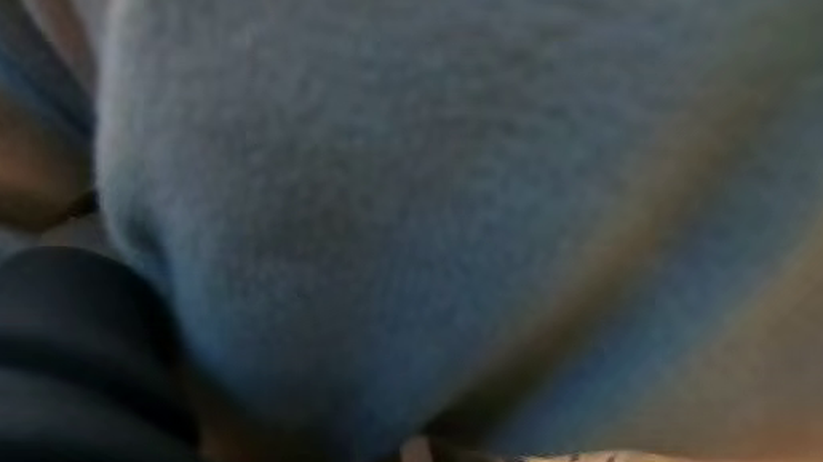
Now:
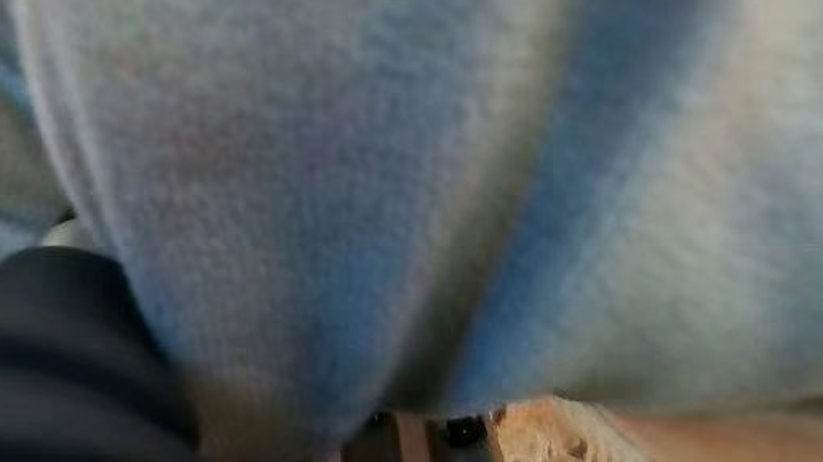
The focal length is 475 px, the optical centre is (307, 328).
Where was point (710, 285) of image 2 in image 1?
out of view
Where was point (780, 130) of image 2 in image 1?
out of view
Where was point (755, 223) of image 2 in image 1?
out of view
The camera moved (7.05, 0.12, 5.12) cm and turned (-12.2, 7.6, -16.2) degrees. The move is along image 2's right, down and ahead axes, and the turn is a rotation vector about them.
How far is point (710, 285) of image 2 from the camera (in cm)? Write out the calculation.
Match in image 1: out of view, so can't triangulate
Estimated depth ≈ 6.8 cm
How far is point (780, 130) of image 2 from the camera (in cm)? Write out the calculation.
Match in image 1: out of view, so can't triangulate
Estimated depth ≈ 5.8 cm
